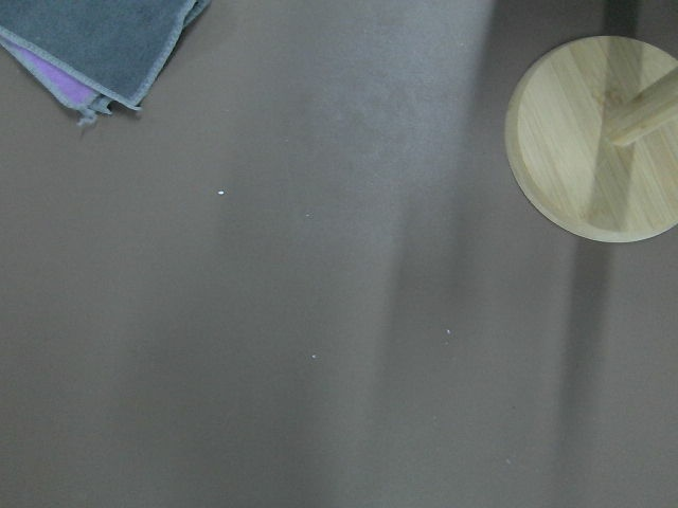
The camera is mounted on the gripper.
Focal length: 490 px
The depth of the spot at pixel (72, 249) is 333 mm.
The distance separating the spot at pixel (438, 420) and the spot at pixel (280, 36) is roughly 292 mm.
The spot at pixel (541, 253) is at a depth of 341 mm.
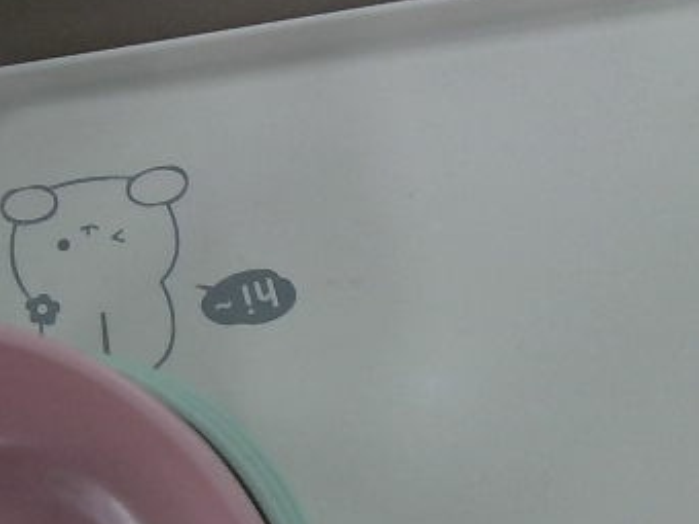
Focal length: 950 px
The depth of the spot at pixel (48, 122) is 287 mm.
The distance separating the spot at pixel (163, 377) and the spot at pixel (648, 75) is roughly 166 mm.
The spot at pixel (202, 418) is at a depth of 277 mm.
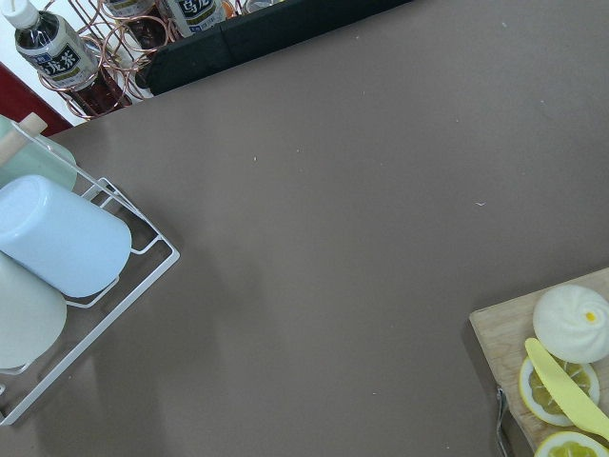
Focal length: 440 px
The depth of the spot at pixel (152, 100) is 523 mm.
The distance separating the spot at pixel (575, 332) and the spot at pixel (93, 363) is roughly 415 mm.
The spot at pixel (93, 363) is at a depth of 424 mm.
